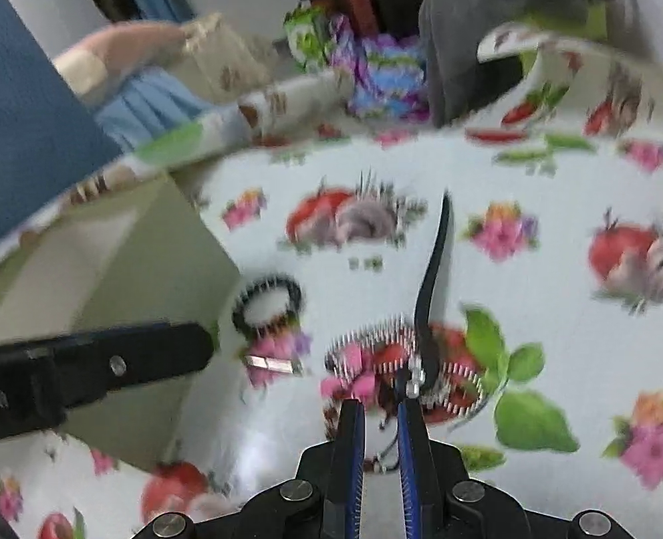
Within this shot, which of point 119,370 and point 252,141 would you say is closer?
point 119,370

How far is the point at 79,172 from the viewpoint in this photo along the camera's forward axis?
1.531ft

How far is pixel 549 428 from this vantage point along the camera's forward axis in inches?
7.22

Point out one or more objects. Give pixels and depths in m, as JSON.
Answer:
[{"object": "box", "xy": [124, 274], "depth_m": 0.232}]

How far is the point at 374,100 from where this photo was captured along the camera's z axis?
1242mm

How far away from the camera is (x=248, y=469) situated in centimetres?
22.3

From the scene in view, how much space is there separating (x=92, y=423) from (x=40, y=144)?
0.401 meters

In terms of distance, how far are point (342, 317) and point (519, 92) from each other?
53.4 cm

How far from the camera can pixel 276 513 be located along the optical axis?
2.73 inches

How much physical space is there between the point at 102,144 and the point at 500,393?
563mm

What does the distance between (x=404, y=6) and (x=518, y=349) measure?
4.749ft

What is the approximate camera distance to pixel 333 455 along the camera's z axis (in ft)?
0.295

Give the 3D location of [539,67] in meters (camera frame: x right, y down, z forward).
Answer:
(0.314, -0.327, 0.530)

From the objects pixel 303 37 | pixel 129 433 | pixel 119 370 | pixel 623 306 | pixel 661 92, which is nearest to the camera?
pixel 119 370

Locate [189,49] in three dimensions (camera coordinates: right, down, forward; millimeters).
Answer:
(-276, -419, 668)

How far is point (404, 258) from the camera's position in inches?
11.36

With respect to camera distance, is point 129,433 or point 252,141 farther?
point 252,141

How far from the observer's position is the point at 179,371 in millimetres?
136
